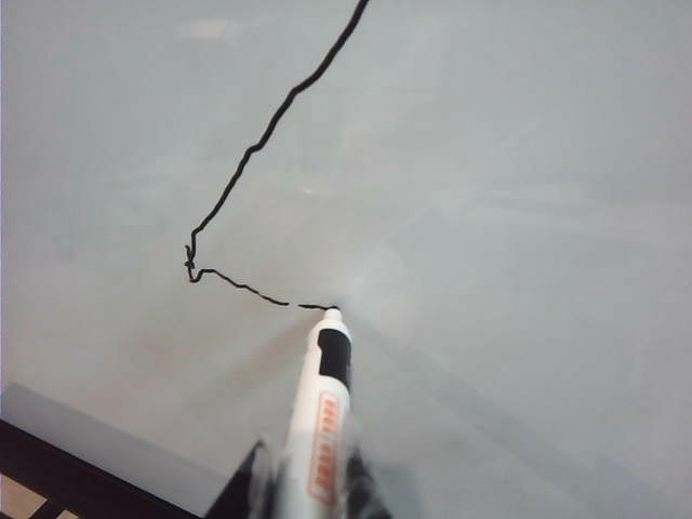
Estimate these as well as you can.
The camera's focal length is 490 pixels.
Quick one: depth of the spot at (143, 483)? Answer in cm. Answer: 39.4
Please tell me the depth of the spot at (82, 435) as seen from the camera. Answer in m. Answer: 0.402
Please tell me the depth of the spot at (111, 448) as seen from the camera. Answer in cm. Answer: 38.9
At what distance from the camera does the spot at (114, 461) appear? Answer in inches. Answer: 15.7
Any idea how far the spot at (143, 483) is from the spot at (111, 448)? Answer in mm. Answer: 38
